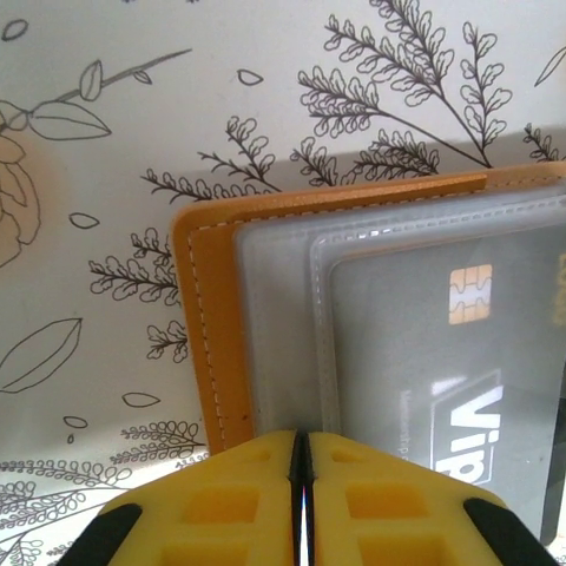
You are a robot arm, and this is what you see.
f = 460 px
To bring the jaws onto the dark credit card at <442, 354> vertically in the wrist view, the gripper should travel 1.9cm up.
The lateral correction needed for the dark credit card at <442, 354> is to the right.
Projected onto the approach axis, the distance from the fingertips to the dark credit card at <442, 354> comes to 0.7cm.
